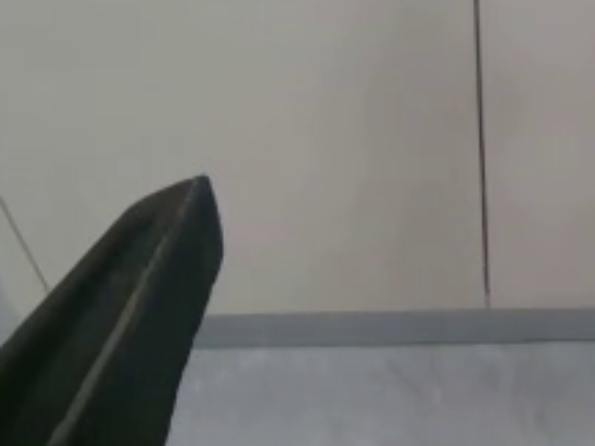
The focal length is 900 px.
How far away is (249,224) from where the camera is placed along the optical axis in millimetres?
840

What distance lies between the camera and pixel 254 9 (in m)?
0.69

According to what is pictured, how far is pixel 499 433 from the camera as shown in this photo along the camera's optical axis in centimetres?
89.9

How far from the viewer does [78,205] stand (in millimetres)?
854

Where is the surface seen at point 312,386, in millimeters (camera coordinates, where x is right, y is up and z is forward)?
(20, -181, 1002)

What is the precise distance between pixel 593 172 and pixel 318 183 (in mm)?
240

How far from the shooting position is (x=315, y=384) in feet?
3.30

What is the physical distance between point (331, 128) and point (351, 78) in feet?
0.17

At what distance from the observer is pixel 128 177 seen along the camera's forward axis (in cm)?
82.0

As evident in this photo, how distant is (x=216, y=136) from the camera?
2.543 feet

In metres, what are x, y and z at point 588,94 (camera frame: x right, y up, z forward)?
(0.231, 0.103, 0.686)

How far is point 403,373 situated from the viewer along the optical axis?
98.9 centimetres

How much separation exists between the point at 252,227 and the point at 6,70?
0.23m

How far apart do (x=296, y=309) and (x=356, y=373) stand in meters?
0.14

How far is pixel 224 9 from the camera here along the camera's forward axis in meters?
0.69

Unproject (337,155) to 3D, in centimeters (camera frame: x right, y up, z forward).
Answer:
(3.6, 5.7, 77.0)

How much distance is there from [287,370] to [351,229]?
0.853 ft

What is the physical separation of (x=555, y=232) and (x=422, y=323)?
9.70 inches
